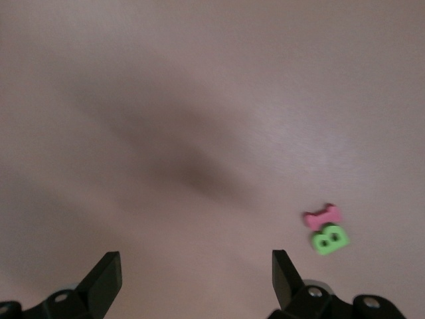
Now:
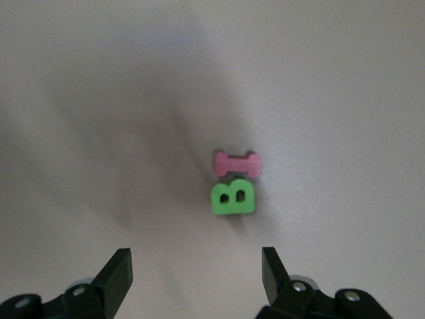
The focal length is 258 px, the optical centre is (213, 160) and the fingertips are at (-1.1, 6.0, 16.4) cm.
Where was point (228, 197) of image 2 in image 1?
[327, 240]
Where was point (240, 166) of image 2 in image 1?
[325, 218]
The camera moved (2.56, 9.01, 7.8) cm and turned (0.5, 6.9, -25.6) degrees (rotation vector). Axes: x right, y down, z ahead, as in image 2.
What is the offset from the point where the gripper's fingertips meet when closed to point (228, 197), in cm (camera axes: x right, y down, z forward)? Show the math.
Same point in image 1: (327, 240)
Lens distortion: small
Corrected for the turn = (327, 240) rotated by (-0.5, -6.9, 25.6) degrees = (249, 273)
Parallax in y = 273 - 197 = 76 px
Pixels from centre = 273 - 160 = 113 px
Depth = (focal length * move down - pixels from centre * move ahead) / parallax = (258 * 9.01 - 113 * 7.8) / 76 = (2324.58 - 881.4) / 76 = 1443.18 / 76 = 19.0 cm
Right of the camera = (x - centre x) * depth / focal length = (228 - 213) * 19.0 / 258 = 1.1 cm
Down from the camera = (y - centre y) * depth / focal length = (197 - 160) * 19.0 / 258 = 2.7 cm
From the fingertips = (right, down, depth) - fingertips = (1.1, 2.7, 19.0) - (-1.1, 6.0, 16.4) = (2.2, -3.3, 2.6) cm
Between the fingers? no
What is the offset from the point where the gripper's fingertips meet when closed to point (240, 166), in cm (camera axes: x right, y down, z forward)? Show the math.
Same point in image 1: (325, 218)
Lens distortion: small
Corrected for the turn = (325, 218) rotated by (-0.5, -6.9, 25.6) degrees = (256, 253)
Parallax in y = 253 - 166 = 87 px
Pixels from centre = 253 - 160 = 93 px
Depth = (focal length * move down - pixels from centre * move ahead) / parallax = (258 * 9.01 - 93 * 7.8) / 87 = (2324.58 - 725.4) / 87 = 1599.18 / 87 = 18.4 cm
Right of the camera = (x - centre x) * depth / focal length = (240 - 213) * 18.4 / 258 = 1.9 cm
Down from the camera = (y - centre y) * depth / focal length = (166 - 160) * 18.4 / 258 = 0.4 cm
From the fingertips = (right, down, depth) - fingertips = (1.9, 0.4, 18.4) - (-1.1, 6.0, 16.4) = (3.0, -5.6, 2.0) cm
Between the fingers? no
